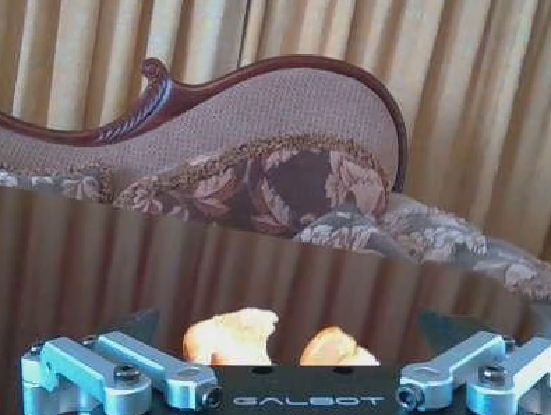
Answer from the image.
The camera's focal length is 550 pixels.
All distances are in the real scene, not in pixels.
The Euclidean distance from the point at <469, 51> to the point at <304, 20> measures 0.7m.
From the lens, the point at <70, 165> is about 1.5m away.
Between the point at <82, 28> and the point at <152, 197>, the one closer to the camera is the point at <152, 197>.
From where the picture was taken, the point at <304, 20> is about 2.1m away.
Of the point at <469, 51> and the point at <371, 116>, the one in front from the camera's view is the point at <371, 116>.
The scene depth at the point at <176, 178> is 1.4m.
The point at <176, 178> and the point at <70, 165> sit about 0.4m from each other.
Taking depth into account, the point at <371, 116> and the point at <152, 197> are 0.7m apart.
